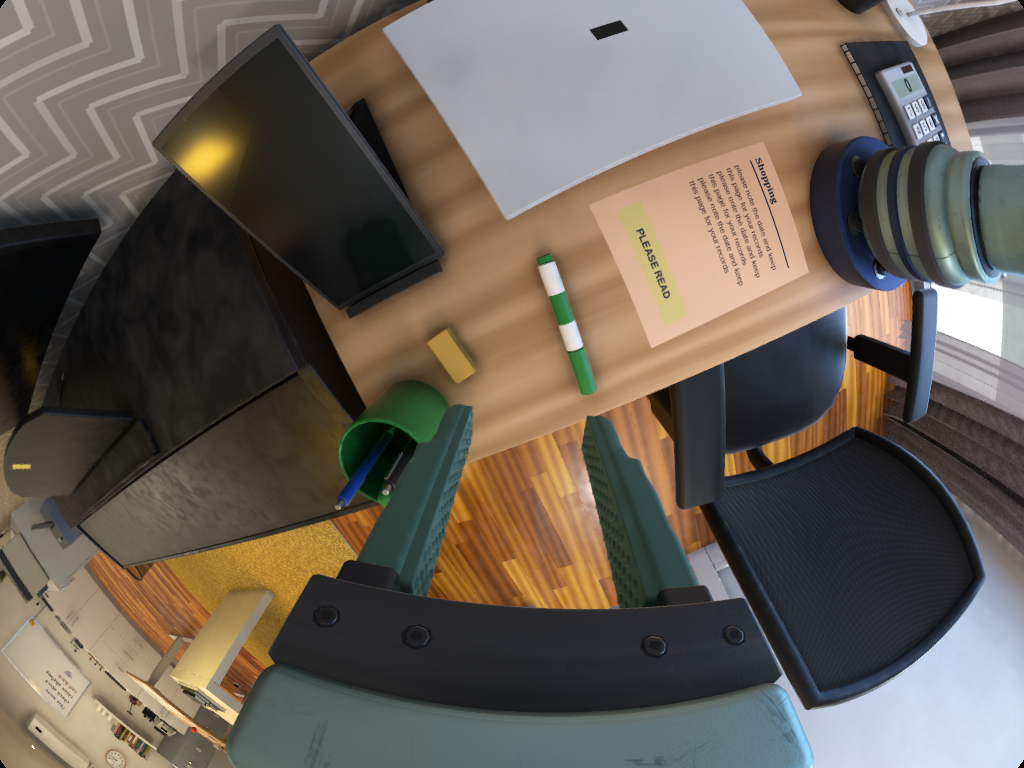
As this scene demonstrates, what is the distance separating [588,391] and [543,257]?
13.0 centimetres

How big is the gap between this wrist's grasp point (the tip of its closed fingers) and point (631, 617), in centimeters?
11.6

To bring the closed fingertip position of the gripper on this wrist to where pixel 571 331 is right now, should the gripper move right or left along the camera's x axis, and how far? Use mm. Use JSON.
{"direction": "right", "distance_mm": 46}

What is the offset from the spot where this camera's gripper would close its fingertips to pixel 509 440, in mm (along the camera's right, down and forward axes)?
(-10, 39, 225)

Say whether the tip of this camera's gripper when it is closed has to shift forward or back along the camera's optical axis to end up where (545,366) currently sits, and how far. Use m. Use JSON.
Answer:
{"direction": "forward", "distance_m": 0.198}

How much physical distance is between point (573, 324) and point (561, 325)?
0.011 meters

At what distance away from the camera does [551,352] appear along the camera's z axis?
360 mm

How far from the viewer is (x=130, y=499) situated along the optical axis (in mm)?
475

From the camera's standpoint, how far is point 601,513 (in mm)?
119

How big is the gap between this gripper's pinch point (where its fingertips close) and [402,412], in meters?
0.168

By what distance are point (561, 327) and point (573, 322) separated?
0.038ft

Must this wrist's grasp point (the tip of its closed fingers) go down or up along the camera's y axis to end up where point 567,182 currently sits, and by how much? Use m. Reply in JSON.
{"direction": "up", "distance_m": 0.166}

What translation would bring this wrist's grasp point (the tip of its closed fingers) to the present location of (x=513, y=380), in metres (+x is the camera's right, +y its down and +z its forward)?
(-0.006, -0.023, 0.204)

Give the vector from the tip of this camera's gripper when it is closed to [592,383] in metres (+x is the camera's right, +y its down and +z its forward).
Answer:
(0.068, -0.020, 0.186)

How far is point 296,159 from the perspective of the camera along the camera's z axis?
0.201m

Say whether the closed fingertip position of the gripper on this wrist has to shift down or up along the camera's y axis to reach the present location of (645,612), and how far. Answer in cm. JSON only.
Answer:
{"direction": "down", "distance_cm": 2.0}

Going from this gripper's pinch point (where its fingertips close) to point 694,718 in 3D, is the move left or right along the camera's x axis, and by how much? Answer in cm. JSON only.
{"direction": "right", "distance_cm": 1.8}

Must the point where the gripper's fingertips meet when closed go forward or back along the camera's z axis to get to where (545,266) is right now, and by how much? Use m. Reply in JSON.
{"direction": "forward", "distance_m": 0.153}

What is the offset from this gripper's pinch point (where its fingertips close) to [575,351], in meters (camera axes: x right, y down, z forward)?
(0.050, -0.049, 0.176)

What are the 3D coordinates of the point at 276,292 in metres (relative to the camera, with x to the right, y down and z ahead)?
(-0.234, -0.091, 0.323)
